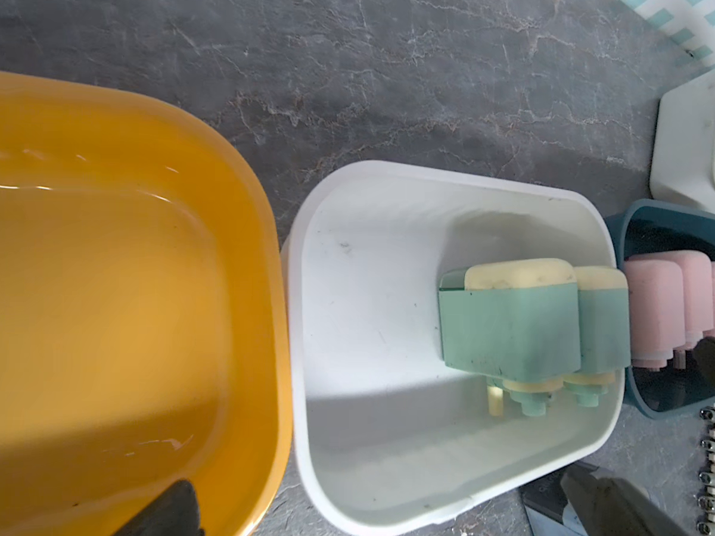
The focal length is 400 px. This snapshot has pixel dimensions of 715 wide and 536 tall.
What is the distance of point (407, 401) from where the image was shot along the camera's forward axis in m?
0.26

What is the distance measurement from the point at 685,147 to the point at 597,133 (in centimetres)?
10.9

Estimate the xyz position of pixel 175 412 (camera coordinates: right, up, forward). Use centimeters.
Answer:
(-8.6, -6.5, 19.8)

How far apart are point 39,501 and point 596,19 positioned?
56.3 centimetres

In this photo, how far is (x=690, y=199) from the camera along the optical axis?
404 mm

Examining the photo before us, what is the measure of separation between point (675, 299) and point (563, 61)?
0.23 meters

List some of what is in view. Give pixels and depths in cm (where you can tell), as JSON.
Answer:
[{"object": "orange-yellow bin", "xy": [32, 281], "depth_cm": 18.0}, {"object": "dark blue bin", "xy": [676, 231]}, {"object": "tabletop", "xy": [371, 27], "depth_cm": 27.7}, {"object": "white bin", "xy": [360, 281], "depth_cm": 25.1}]

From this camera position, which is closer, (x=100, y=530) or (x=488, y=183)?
(x=100, y=530)

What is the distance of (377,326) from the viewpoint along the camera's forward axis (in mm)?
254

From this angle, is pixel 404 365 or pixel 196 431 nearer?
pixel 196 431

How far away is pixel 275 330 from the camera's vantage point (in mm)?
161

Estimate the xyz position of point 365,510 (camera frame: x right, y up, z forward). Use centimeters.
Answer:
(0.4, -10.6, 18.3)

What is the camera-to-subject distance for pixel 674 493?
1.326 feet

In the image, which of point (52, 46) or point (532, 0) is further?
point (532, 0)

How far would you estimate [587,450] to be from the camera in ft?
0.79

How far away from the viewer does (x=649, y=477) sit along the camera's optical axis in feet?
1.26

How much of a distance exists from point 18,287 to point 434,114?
256 mm

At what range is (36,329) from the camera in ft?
0.59
